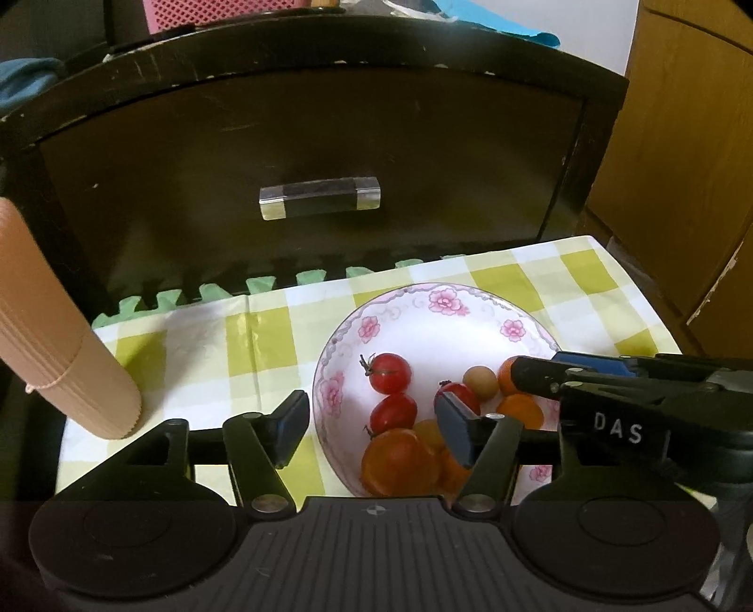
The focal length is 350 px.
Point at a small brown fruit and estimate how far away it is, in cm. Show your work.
Pixel: (479, 382)
Endpoints: (470, 367), (495, 396)
Size in the image = sqrt((495 - 470)^2 + (396 - 367)^2) = 38 px
Real size: about 2.6 cm
Depth = focal length * real size / size in the image = 350 * 2.6 / 38 = 23.9 cm
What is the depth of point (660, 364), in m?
0.142
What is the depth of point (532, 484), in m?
0.185
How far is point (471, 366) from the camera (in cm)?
25.8
